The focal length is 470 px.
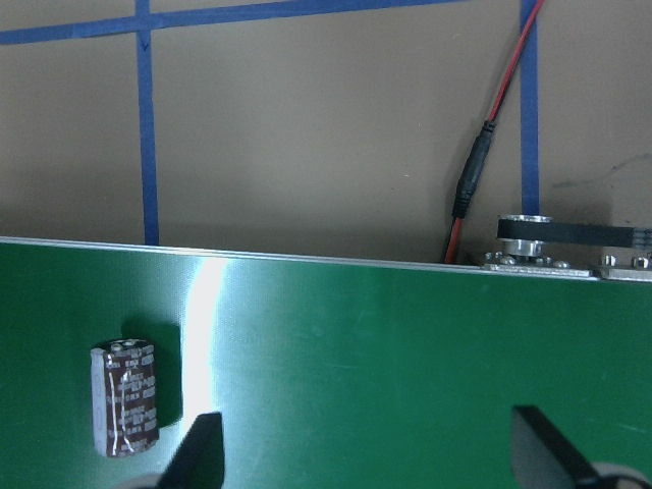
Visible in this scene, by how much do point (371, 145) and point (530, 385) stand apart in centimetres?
16.3

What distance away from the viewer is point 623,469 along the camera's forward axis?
0.720ft

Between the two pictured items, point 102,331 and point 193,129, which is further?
point 193,129

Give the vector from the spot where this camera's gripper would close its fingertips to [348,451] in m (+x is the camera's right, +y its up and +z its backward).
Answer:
(-0.002, -0.045, -0.076)

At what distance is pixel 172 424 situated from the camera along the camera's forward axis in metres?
0.25

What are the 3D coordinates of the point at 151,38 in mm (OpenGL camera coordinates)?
(-120, 134, -310)

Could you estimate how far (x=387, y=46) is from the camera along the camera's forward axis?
29.1 cm

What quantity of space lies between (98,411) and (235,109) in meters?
0.19

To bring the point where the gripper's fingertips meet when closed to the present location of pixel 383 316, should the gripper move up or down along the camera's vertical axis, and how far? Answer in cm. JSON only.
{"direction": "up", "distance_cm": 2.3}

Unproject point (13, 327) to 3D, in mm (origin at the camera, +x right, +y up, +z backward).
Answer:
(-174, -47, -255)

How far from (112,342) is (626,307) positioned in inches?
10.00

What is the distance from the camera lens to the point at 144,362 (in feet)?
0.79

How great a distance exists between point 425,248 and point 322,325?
9.4cm

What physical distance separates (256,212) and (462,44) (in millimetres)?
165

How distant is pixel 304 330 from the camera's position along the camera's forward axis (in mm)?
238

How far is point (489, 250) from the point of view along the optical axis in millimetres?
290

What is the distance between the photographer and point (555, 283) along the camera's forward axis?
0.725ft

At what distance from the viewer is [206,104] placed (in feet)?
1.01

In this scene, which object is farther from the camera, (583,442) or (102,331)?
(102,331)

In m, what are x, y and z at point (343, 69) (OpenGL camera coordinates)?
(0.007, 0.108, -0.295)

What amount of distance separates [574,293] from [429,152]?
0.392 feet

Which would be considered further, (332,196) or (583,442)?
(332,196)

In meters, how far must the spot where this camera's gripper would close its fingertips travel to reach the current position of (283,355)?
0.09

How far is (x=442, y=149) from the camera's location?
11.43 inches

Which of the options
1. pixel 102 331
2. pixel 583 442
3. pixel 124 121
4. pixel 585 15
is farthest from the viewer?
pixel 124 121

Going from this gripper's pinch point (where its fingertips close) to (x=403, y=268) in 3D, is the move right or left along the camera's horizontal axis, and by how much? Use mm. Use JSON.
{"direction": "right", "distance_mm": 24}

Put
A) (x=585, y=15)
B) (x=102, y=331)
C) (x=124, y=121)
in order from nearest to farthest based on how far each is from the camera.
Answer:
1. (x=102, y=331)
2. (x=585, y=15)
3. (x=124, y=121)
